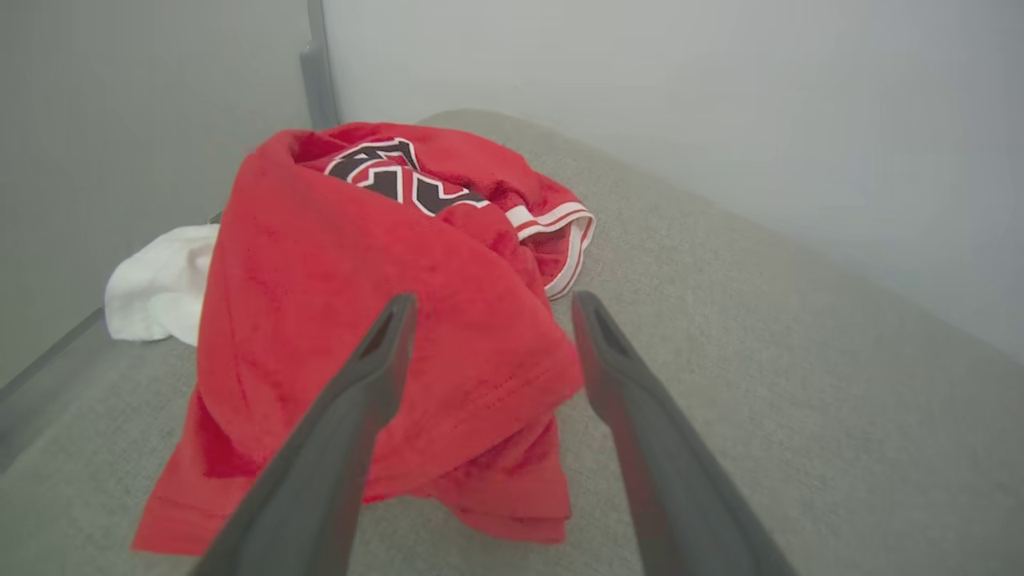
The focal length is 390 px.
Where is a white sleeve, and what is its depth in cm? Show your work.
Position in the image: (155, 289)
Endpoints: (146, 340), (167, 232)
Size in pixels = sqrt((167 - 146)^2 + (340 - 232)^2) = 110 px
Actual size: about 5.8 cm
Distance = focal length * actual size / size in pixels = 390 * 5.8 / 110 = 20.6 cm
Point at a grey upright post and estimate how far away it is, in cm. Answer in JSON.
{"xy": [316, 71], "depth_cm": 61.8}
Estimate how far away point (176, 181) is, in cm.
49.0
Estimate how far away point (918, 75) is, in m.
0.333
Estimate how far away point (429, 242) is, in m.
0.165
